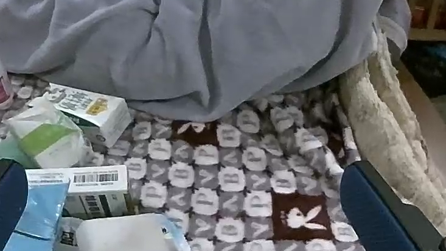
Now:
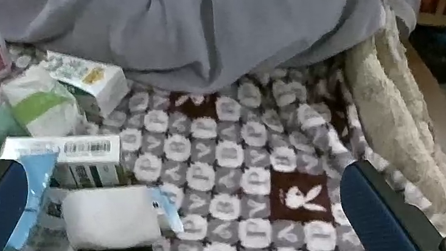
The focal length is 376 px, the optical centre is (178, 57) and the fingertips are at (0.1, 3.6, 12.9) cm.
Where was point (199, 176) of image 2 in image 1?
[203, 202]
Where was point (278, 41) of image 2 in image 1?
[275, 69]
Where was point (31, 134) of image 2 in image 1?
[40, 165]
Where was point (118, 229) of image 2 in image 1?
out of view
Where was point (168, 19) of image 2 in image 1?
[167, 50]
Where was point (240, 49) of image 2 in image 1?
[238, 77]
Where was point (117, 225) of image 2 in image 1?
[128, 250]
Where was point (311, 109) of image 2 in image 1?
[308, 133]
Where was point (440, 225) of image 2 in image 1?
[438, 228]
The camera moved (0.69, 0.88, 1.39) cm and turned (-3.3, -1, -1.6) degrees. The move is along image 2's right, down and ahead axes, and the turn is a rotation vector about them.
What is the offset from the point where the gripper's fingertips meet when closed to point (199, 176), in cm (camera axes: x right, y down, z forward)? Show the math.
Match in image 1: (203, 202)
Lens distortion: small
Corrected for the turn = (203, 202) rotated by (3.3, 1, 1.6) degrees = (205, 179)
Shift in x = 205 - 199 = 6 px, too small to triangulate
Depth by eye ≈ 31.3 cm
Right of the camera ≈ 1.8 cm
Down from the camera ≈ 10.3 cm
From the fingertips = (right, down, depth) - fingertips = (1.8, 10.3, 31.3) - (0.1, 3.6, 12.9) = (1.7, 6.7, 18.4) cm
Between the fingers? no
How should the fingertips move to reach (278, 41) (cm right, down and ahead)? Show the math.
Match in image 1: (275, 69)
Lens distortion: small
Corrected for the turn = (275, 69) rotated by (3.3, 1, 1.6) degrees = (282, 50)
Shift in y = 50 - 41 = 9 px, too small to triangulate
Depth by eye ≈ 34.2 cm
Right of the camera ≈ 9.4 cm
Down from the camera ≈ -1.4 cm
From the fingertips = (right, down, depth) - fingertips = (9.4, -1.4, 34.2) - (0.1, 3.6, 12.9) = (9.3, -5.0, 21.3) cm
Between the fingers? no
